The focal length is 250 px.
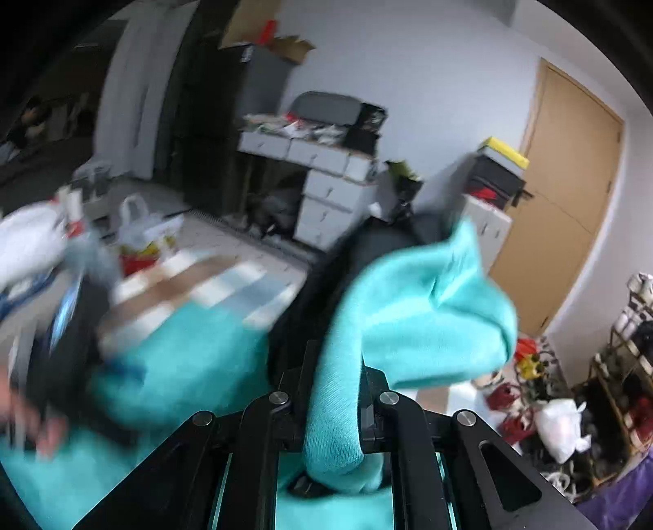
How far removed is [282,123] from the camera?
127.2 cm

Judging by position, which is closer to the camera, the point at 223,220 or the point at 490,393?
the point at 490,393

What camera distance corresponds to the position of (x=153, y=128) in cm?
156.5

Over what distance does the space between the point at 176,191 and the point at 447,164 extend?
2.007 metres

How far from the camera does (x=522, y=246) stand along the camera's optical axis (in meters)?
1.311

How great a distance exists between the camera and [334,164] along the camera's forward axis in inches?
46.73

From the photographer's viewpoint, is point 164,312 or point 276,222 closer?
point 164,312

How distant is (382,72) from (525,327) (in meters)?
2.096

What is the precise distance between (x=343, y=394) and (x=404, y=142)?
1629 millimetres

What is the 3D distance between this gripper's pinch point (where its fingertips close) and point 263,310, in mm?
267

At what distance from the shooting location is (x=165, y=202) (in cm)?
156.6

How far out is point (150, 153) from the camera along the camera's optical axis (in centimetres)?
169.4

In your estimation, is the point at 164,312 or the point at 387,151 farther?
the point at 387,151

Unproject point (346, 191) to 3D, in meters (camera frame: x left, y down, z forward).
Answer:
(-0.074, -0.442, 1.211)

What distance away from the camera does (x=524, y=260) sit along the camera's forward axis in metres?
1.335

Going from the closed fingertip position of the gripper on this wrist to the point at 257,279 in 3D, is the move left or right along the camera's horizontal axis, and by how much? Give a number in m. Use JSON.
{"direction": "left", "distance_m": 0.135}

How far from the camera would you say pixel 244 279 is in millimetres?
423

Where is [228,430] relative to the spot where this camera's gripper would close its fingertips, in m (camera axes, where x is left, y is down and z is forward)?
(0.034, 0.013, -0.064)

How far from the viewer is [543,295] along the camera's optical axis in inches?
52.95

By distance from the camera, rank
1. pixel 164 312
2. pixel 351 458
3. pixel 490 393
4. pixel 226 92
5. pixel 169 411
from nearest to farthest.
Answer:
1. pixel 351 458
2. pixel 169 411
3. pixel 164 312
4. pixel 490 393
5. pixel 226 92

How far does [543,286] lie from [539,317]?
0.852 ft

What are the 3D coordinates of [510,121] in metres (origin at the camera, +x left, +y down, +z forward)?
(-1.124, -0.995, 1.035)

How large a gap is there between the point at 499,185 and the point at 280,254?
122.8cm

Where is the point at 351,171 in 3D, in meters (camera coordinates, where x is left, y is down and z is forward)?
(-0.099, -0.549, 1.189)

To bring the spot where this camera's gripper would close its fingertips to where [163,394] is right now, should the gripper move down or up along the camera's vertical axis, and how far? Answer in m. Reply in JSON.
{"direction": "down", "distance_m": 0.068}

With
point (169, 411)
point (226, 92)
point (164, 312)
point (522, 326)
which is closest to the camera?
point (169, 411)

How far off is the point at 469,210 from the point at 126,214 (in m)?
1.446
